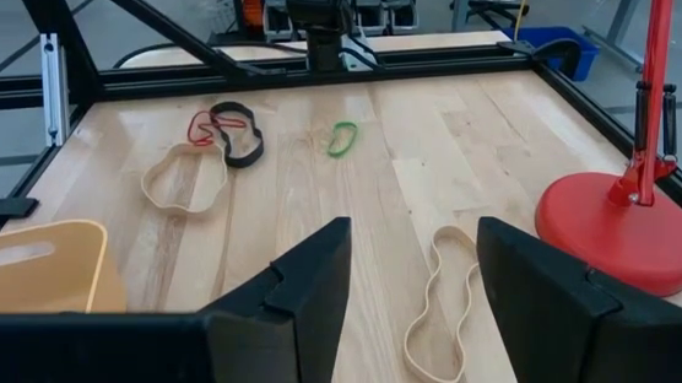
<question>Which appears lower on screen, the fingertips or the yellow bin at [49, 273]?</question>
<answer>In the photo, the yellow bin at [49, 273] appears lower than the fingertips.</answer>
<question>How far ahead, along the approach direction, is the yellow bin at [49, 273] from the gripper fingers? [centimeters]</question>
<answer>About 16.9 cm, forward only.</answer>
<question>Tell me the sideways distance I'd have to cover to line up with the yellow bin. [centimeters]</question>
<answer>Approximately 27.4 cm left.</answer>
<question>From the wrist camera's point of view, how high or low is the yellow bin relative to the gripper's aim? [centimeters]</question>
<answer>13.8 cm down in the wrist view.</answer>
